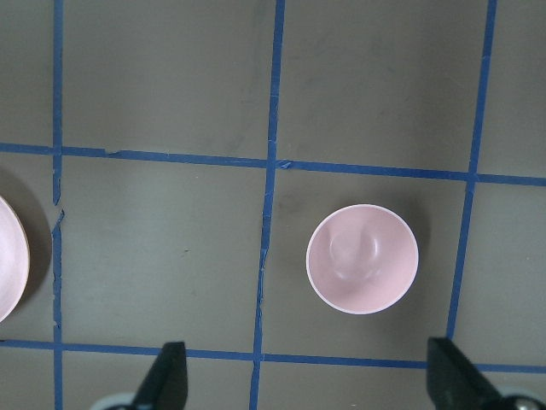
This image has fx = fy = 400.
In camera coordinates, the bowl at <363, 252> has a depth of 0.472 meters.
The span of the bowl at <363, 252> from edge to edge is 0.118 meters.
